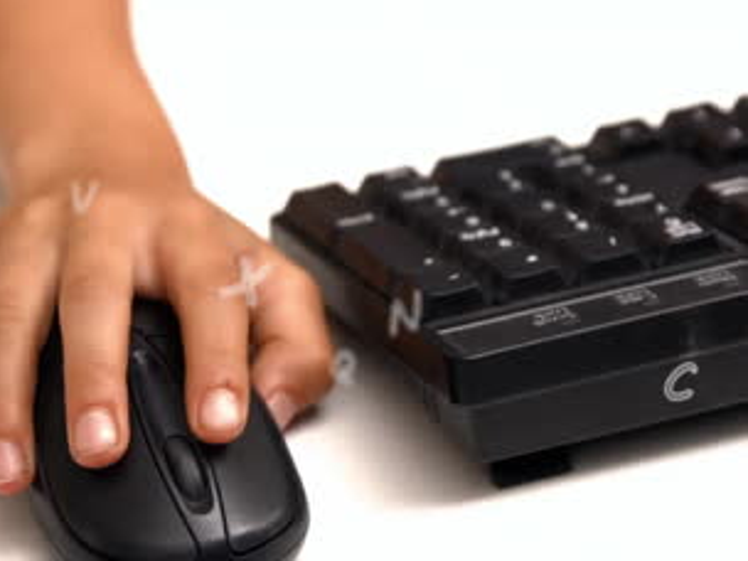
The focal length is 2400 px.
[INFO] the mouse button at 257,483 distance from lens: 504 mm
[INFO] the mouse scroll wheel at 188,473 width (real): 7 mm
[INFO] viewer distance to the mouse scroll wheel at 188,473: 504 mm
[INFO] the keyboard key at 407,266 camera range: 555 mm
